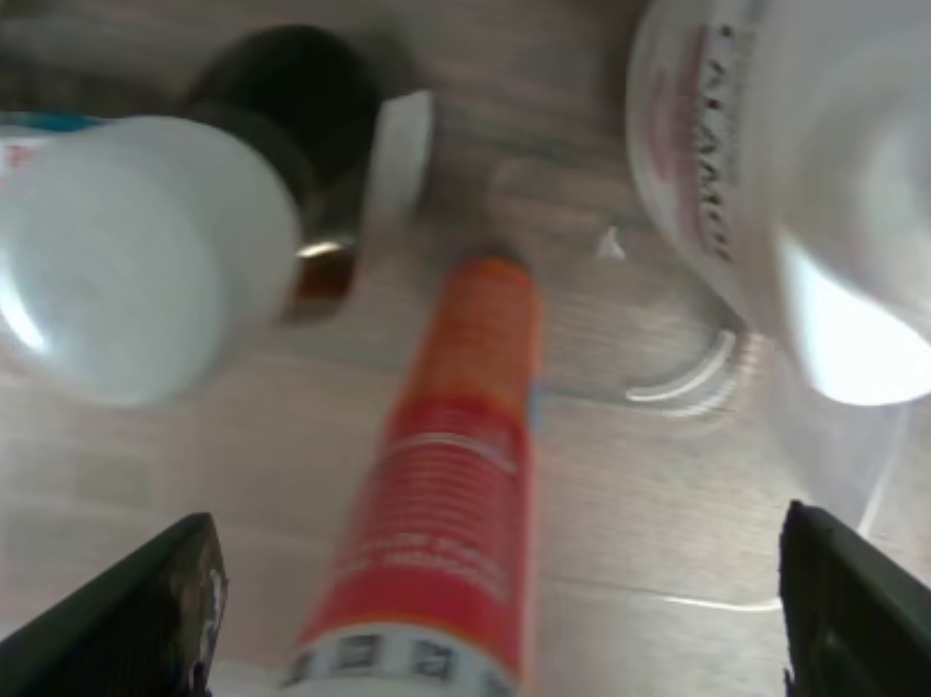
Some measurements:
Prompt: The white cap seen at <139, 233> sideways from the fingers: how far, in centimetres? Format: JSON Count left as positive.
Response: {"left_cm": 3.4}

